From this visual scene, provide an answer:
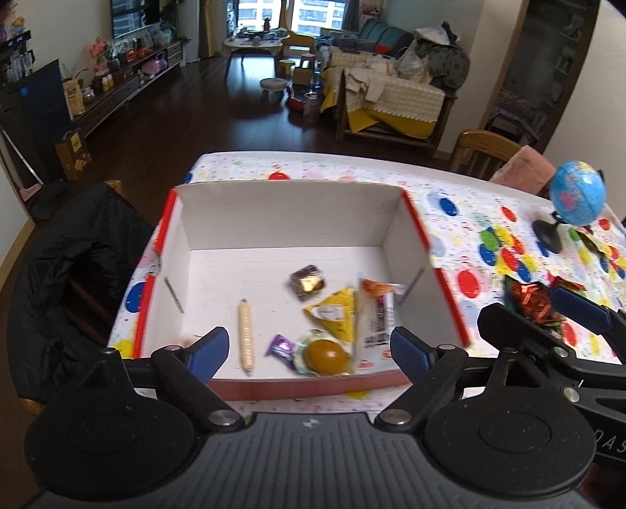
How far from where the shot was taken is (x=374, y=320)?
30.1 cm

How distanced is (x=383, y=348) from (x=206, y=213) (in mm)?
248

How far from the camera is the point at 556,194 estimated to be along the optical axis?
0.42 m

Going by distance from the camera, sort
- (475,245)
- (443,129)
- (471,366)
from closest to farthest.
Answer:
(471,366) → (475,245) → (443,129)

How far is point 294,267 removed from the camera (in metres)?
0.38

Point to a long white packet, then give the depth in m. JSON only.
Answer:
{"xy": [382, 309], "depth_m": 0.295}

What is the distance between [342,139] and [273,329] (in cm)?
197.6

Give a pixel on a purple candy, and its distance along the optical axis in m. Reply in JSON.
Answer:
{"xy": [283, 347], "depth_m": 0.304}

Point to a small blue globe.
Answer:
[577, 200]

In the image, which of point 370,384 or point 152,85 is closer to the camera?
point 370,384

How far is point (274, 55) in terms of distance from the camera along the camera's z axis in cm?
261.8

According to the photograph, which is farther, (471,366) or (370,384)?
(370,384)

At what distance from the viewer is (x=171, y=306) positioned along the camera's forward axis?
10.87 inches

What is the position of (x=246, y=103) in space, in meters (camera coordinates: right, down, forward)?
(-0.585, -1.442, 2.365)

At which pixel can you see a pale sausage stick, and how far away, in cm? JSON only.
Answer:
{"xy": [247, 337], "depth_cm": 30.4}

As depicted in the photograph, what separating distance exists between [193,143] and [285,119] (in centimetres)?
78.9

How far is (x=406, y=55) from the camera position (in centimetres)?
177.2

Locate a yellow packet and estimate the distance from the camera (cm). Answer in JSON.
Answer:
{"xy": [335, 313], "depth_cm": 30.7}

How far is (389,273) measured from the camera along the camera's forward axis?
1.273 feet

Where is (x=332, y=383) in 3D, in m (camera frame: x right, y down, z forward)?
(0.018, 0.099, 0.224)

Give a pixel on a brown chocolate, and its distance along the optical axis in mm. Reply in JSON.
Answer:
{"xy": [308, 283], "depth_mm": 336}

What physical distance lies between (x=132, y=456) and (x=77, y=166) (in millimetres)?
2242

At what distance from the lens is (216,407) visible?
2.48 inches
